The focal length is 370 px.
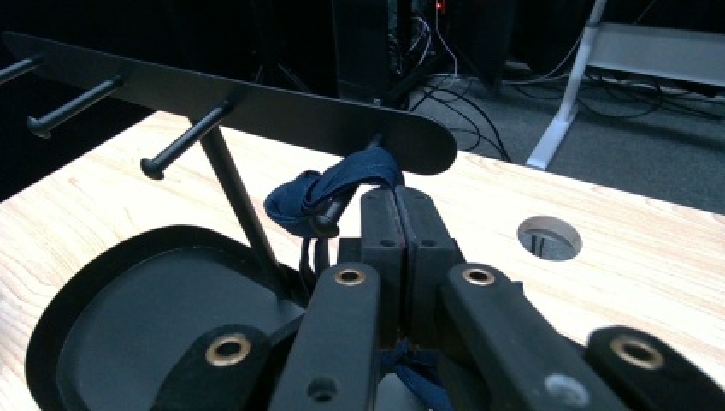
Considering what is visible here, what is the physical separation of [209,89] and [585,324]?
10.68 inches

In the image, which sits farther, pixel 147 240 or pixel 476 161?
pixel 476 161

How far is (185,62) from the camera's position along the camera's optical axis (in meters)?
1.214

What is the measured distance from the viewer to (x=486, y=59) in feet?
4.837

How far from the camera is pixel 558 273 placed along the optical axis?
0.285 meters

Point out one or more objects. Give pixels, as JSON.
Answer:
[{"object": "end peg", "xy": [334, 211]}, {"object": "dark blue strap", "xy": [330, 189]}]

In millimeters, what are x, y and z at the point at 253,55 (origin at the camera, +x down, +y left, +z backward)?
(-573, 414, -1422)

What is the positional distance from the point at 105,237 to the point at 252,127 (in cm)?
31.2

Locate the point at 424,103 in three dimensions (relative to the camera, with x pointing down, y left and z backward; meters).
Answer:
(-0.465, -0.289, -1.702)

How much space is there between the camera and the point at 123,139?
503 millimetres

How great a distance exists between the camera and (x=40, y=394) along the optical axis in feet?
0.771

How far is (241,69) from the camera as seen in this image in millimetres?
1438

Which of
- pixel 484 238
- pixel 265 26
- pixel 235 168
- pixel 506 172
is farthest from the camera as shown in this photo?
pixel 265 26

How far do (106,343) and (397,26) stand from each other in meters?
1.573

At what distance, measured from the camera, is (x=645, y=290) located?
0.877ft

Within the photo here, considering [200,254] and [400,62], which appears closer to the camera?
[200,254]

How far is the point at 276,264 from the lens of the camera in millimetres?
265

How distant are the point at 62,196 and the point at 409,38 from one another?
4.977 ft
